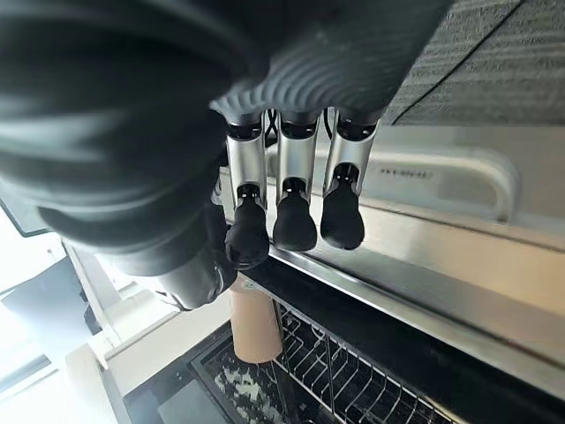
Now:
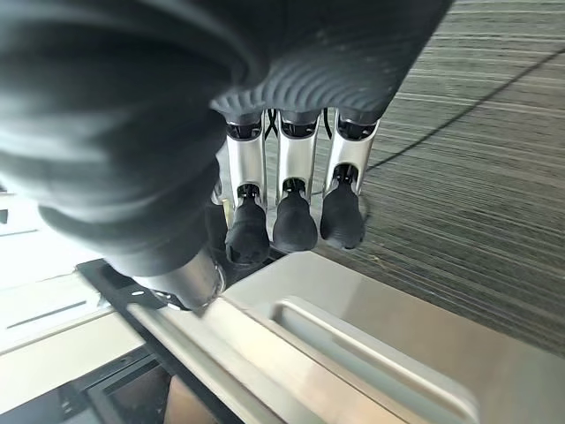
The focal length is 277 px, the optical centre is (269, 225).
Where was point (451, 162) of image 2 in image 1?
[514, 84]
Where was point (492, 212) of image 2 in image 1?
out of view
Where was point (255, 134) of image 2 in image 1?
on the gripper
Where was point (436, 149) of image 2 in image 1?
[493, 72]
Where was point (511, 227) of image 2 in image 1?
out of view
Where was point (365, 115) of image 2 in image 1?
on the gripper
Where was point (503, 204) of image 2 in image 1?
out of view
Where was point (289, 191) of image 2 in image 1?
on the gripper
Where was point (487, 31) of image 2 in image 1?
out of view
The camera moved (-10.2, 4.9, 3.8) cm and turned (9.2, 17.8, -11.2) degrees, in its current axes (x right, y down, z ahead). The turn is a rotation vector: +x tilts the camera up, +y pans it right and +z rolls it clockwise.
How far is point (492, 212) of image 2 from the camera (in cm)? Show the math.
In image 1: out of view, so can't triangulate
Depth ≈ 60.5 cm
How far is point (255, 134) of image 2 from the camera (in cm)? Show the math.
In image 1: it moves with the camera, so can't triangulate
Depth ≈ 12.7 cm
